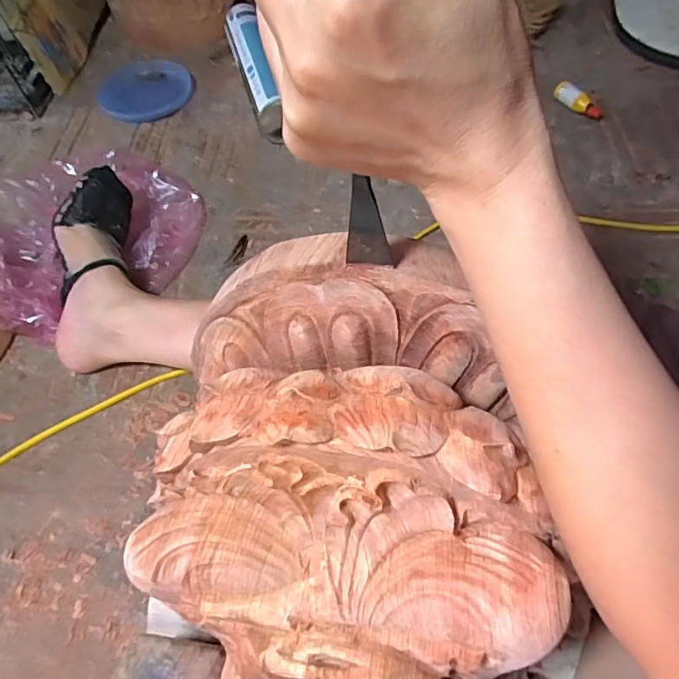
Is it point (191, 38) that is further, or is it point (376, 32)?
point (191, 38)

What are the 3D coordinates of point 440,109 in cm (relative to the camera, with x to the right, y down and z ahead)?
(3.1, -7.0, 15.7)

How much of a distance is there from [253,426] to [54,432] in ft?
1.207

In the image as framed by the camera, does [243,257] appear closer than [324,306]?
No

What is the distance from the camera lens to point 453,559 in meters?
0.228

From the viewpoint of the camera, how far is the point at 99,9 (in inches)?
34.28

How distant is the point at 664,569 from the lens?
0.181 metres

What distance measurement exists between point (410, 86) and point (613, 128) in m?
0.682

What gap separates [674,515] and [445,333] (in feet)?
0.406

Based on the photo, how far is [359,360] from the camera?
27.0 cm

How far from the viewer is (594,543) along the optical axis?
0.196 metres

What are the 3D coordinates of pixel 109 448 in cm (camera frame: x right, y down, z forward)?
(-21.8, 10.4, 50.0)

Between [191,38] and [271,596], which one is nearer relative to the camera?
[271,596]

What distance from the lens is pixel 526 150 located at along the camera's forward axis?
0.169m

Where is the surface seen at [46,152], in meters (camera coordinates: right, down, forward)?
(-0.409, -0.262, 0.729)

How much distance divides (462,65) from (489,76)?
11mm

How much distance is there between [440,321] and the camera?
264 millimetres

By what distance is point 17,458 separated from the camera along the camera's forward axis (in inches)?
19.70

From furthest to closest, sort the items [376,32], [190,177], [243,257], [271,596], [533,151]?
[190,177], [243,257], [271,596], [533,151], [376,32]

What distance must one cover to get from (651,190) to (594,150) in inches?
3.61

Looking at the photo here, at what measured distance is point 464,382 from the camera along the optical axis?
0.271m

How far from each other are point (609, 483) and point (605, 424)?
2.2 cm

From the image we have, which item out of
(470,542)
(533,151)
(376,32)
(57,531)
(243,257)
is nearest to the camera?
(376,32)
